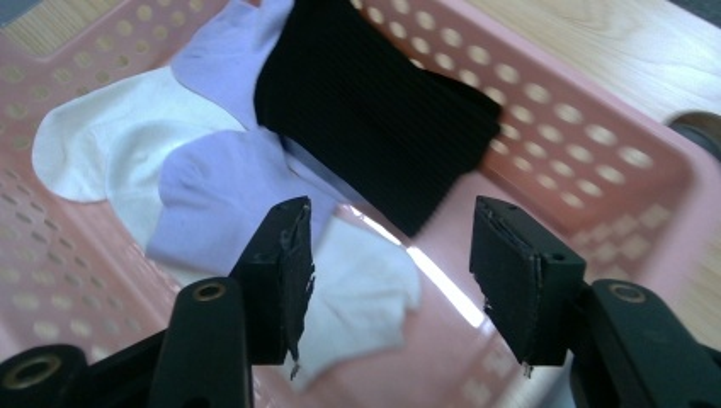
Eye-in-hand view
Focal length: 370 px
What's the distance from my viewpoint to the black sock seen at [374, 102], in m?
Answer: It's roughly 0.180 m from the lens.
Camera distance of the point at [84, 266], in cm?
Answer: 19.1 cm.
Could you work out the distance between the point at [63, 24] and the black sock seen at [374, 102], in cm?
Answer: Roughly 25.4 cm.
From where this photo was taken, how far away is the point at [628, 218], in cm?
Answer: Roughly 15.1 cm.
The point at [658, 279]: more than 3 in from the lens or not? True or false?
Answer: True.
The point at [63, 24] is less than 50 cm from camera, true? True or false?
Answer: True.
